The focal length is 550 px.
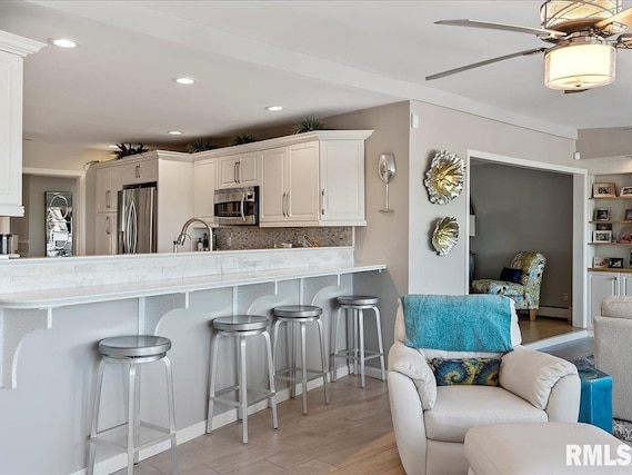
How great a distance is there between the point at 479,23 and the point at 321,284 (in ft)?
9.25

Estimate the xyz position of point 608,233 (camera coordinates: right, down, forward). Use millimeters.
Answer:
(3889, -59, 7449)

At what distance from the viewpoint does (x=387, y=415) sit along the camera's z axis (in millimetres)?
4039

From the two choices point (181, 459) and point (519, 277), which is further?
point (519, 277)

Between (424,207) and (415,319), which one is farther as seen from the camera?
(424,207)

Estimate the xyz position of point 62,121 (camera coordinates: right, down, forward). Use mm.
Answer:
(-2696, -1229, 5791)

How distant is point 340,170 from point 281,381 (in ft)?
6.48

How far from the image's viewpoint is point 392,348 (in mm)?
3283

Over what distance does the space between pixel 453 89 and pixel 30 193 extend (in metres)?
6.18

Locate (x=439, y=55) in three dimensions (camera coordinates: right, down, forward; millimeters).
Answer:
(905, -1340, 4077)

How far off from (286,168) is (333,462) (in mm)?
3041

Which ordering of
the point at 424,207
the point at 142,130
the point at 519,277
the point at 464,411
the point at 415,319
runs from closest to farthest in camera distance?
the point at 464,411 → the point at 415,319 → the point at 424,207 → the point at 142,130 → the point at 519,277

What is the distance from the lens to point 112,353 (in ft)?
9.35

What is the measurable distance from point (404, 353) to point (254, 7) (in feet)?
7.09

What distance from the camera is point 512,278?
317 inches

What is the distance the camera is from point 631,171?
717 cm

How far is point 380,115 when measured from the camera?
5.09m

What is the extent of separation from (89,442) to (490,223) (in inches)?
292

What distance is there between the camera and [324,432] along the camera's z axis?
3.71 metres

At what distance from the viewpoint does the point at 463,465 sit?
9.10 feet

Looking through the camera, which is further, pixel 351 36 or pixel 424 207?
pixel 424 207

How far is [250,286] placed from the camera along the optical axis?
404 cm

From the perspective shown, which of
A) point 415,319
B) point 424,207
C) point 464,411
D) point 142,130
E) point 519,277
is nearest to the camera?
point 464,411
